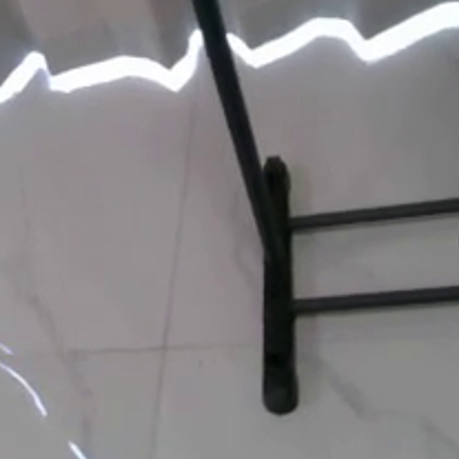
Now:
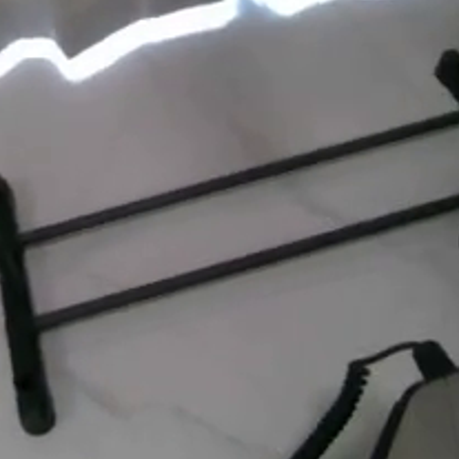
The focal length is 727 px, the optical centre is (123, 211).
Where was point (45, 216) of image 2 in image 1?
[321, 203]
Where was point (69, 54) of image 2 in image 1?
[366, 35]
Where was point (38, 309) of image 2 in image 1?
[298, 293]
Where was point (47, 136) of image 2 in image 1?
[331, 123]
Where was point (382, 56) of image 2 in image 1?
out of view
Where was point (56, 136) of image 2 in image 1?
[340, 124]
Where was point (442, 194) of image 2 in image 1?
out of view
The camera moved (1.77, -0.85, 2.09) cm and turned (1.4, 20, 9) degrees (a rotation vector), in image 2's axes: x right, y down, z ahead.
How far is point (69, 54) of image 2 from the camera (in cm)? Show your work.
In image 1: (366, 35)
Lens distortion: small
Corrected for the turn = (366, 35) rotated by (-1.4, -20, -9) degrees = (77, 47)
Shift in x = 77 - 69 = 8 px, too small to triangulate
Depth by eye ≈ 124.0 cm
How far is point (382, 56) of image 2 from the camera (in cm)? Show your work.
In image 1: out of view, so can't triangulate
Depth by eye ≈ 116.5 cm
